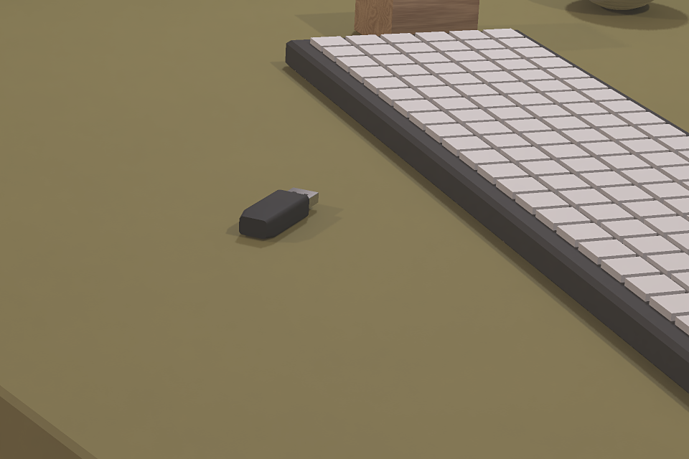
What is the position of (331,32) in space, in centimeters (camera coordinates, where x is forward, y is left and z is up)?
(115.9, 0.7, 10.6)

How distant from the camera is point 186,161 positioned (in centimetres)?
93.7

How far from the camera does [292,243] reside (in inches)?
33.32

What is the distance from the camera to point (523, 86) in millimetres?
1015

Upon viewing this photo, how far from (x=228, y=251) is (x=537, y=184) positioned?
0.439 ft

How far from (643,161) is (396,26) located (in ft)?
0.786

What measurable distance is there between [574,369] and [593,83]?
310 millimetres

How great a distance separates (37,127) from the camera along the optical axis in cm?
97.3

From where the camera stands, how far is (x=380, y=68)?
103.2 centimetres

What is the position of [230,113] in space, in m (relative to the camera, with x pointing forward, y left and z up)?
(1.008, 0.053, 0.054)

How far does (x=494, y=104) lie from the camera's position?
0.984 meters

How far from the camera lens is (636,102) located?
1.009 meters

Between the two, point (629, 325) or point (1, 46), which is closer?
point (629, 325)

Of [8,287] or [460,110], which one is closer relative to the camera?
[8,287]

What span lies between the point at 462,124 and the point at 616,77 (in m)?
0.172

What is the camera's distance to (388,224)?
87.3 cm

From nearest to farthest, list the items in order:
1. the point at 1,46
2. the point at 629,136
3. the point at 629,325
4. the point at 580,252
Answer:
the point at 629,325
the point at 580,252
the point at 629,136
the point at 1,46
